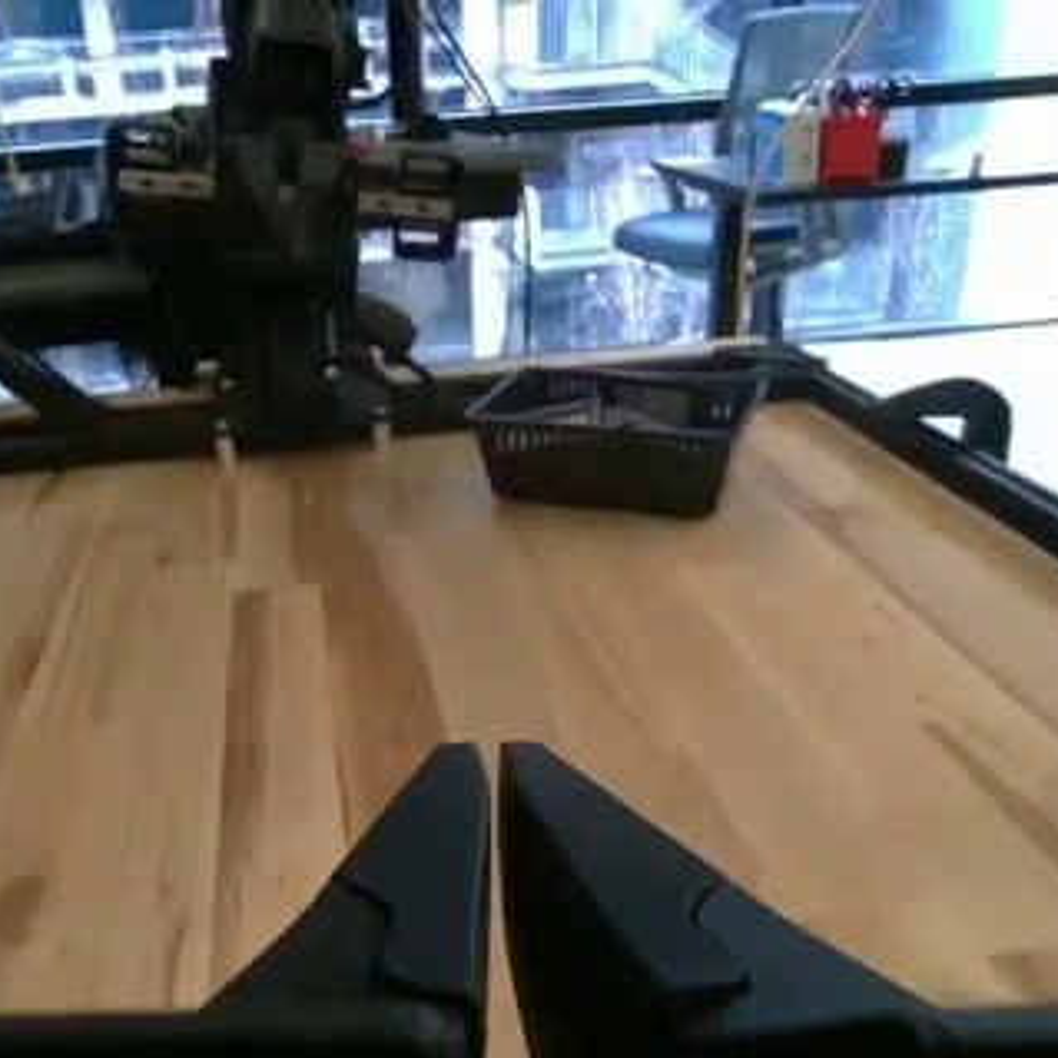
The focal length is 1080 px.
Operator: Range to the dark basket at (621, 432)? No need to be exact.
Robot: 59 cm
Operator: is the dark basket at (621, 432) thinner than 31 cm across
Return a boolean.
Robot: true
